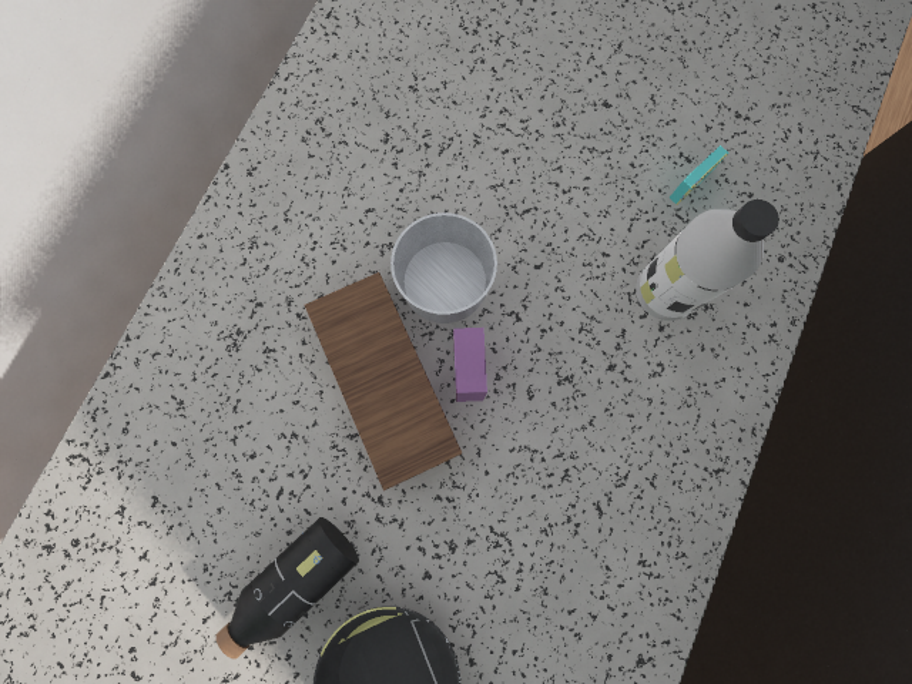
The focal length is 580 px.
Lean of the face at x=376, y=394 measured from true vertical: 90°
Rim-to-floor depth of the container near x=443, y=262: 6.1cm
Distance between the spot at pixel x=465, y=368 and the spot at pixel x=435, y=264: 15.4cm
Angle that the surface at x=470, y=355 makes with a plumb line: 90°
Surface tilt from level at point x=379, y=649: 0°
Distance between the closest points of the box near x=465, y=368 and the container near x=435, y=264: 1.9cm
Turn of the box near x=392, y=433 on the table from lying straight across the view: 65°
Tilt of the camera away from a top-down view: 11°
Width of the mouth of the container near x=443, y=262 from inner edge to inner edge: 10.1cm
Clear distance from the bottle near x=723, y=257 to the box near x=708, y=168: 6.7cm
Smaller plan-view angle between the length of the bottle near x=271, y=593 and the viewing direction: 46°
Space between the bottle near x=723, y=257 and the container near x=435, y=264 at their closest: 15.8cm
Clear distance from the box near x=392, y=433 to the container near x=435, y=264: 1.2cm
